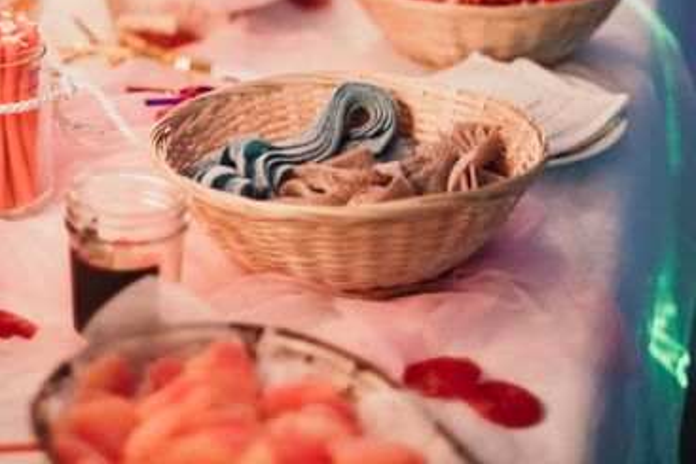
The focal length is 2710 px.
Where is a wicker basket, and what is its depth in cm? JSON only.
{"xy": [353, 228], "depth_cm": 159.8}
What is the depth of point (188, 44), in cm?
202.8
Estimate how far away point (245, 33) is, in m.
2.054
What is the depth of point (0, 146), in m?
1.745
